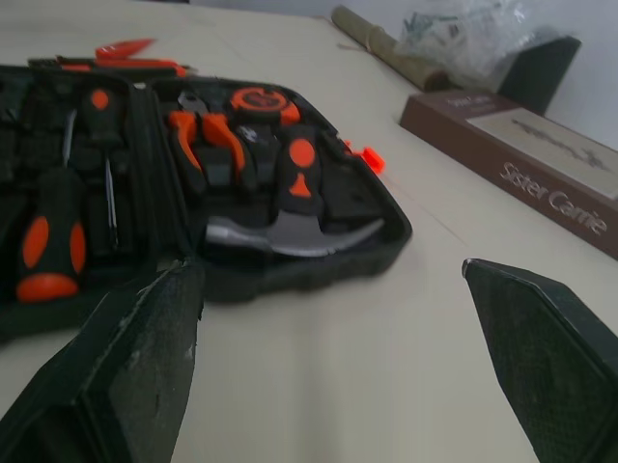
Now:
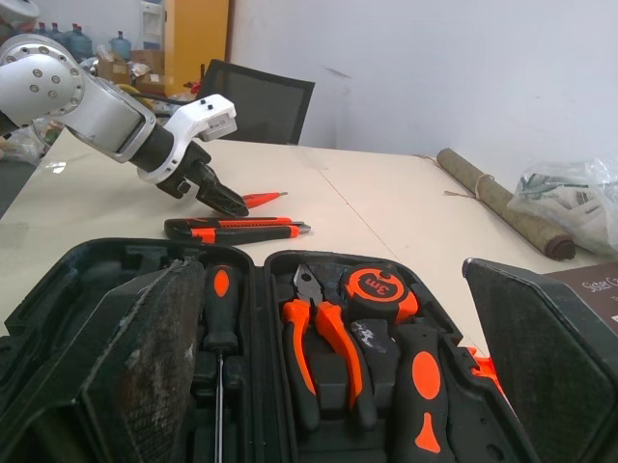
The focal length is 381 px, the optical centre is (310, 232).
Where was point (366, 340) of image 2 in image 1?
[250, 137]
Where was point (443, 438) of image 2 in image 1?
[315, 190]
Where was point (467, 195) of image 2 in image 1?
[359, 48]
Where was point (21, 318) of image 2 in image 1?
out of view
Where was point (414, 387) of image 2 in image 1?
[291, 160]
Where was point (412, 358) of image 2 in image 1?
[291, 144]
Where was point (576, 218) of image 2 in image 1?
[450, 52]
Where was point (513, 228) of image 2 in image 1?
[399, 72]
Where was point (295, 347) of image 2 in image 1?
[181, 142]
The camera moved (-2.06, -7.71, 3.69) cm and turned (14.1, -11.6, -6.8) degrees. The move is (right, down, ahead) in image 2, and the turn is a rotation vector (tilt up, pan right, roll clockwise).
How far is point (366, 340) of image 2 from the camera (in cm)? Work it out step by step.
Same point in image 1: (250, 137)
Lens distortion: small
Without the rotation = (250, 137) rotated by (-14.1, 11.6, 6.8) degrees = (334, 232)
Shift in y = 232 - 340 = -108 px
Pixels from centre = 232 - 232 = 0 px
Depth = (focal length * move down - pixels from centre * move ahead) / shift = (381 * (-7.71) - 0 * 3.69) / (-108) = (-2937.51 - 0) / (-108) = -2937.51 / (-108) = 27.2 cm
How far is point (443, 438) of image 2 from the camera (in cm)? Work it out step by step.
Same point in image 1: (315, 190)
Lens distortion: small
Without the rotation = (315, 190) rotated by (-14.1, 11.6, 6.8) degrees = (393, 290)
Shift in y = 290 - 438 = -148 px
Pixels from centre = 290 - 232 = 58 px
Depth = (focal length * move down - pixels from centre * move ahead) / shift = (381 * (-7.71) - 58 * 3.69) / (-148) = (-2937.51 - 214.02) / (-148) = -3151.53 / (-148) = 21.3 cm
